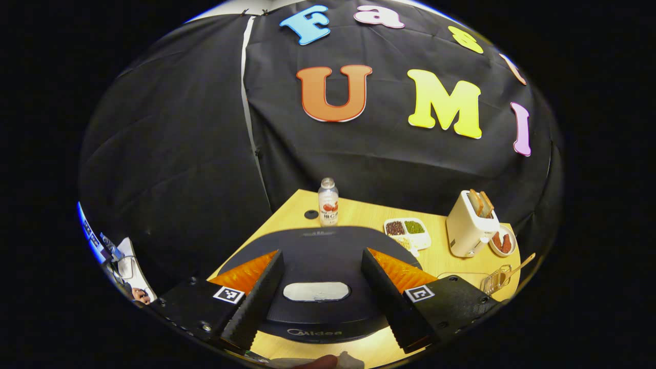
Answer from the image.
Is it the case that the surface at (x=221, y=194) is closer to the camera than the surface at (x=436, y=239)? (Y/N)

N

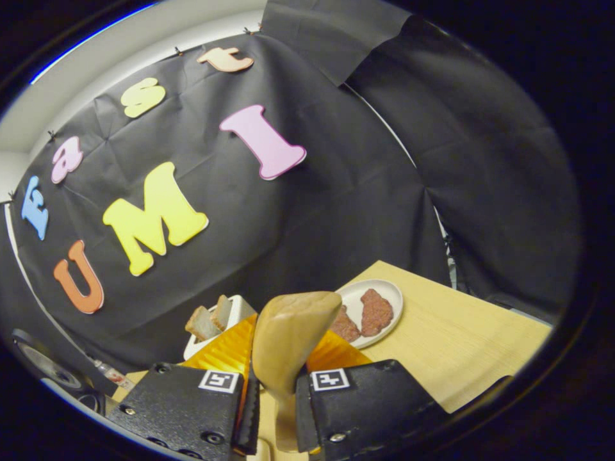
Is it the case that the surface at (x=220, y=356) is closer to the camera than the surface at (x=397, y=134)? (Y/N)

Y

